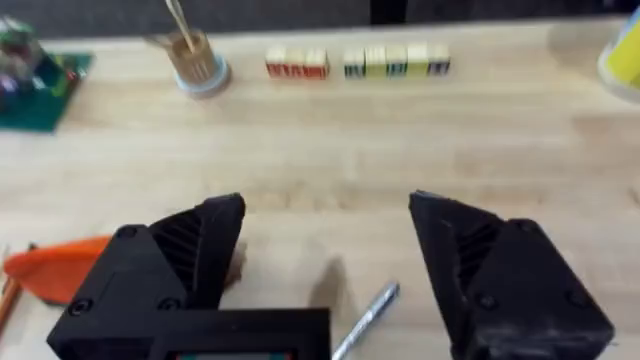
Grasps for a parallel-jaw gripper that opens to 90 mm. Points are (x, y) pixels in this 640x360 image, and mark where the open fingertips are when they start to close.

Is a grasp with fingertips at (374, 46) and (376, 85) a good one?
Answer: Yes

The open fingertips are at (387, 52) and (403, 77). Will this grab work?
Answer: Yes

